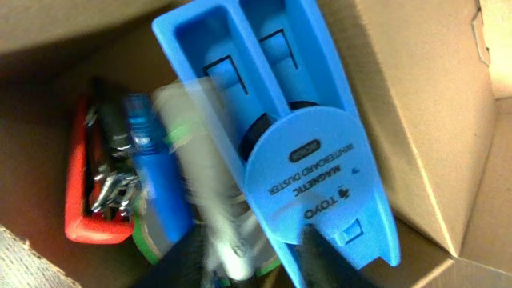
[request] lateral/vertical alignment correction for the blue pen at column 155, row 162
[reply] left 3.1 centimeters, up 3.1 centimeters
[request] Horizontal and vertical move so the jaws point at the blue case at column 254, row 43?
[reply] right 0.0 centimeters, up 6.5 centimeters
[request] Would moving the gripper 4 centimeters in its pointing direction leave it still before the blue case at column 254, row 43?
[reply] no
